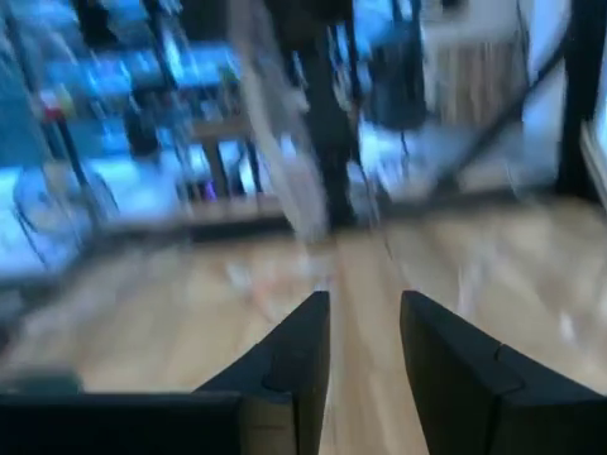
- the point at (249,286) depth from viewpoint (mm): 486
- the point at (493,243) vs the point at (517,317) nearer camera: point at (517,317)
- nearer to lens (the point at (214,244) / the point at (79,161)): point at (214,244)
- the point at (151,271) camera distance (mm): 544
